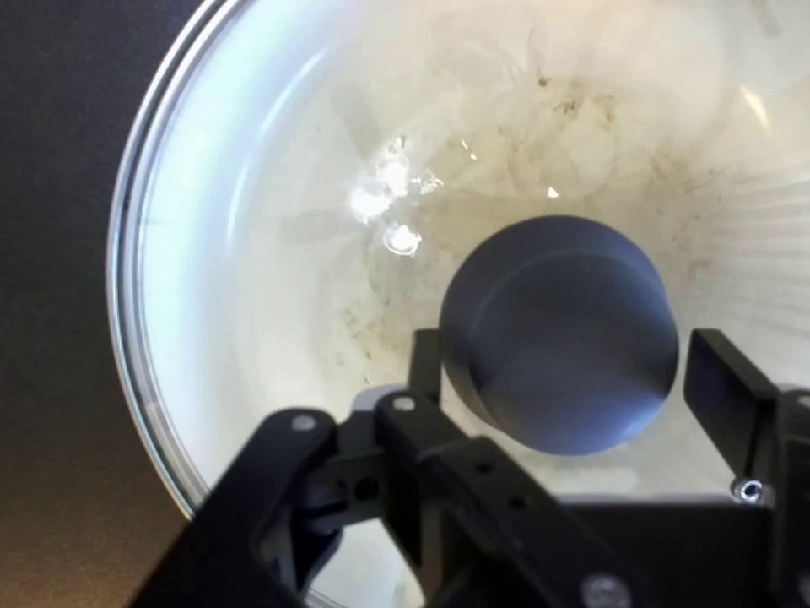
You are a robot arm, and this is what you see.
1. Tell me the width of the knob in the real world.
around 6.5 centimetres
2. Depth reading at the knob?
around 16.0 centimetres
